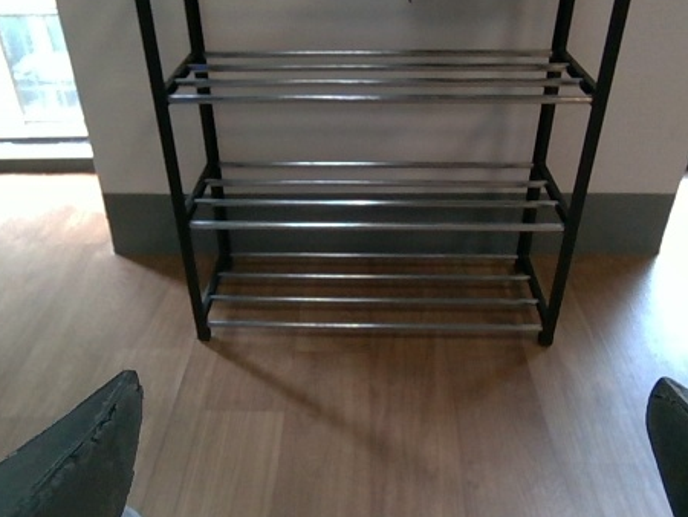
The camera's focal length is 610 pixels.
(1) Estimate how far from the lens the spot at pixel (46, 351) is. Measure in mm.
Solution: around 876 mm
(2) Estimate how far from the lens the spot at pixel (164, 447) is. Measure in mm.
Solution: around 734 mm
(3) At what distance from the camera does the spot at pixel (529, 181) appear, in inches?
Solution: around 37.6 in
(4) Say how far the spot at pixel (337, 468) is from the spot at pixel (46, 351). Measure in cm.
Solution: around 46.7 cm
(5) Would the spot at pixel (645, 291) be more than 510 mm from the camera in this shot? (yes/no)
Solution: yes
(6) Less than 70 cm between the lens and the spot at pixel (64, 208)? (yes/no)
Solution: no
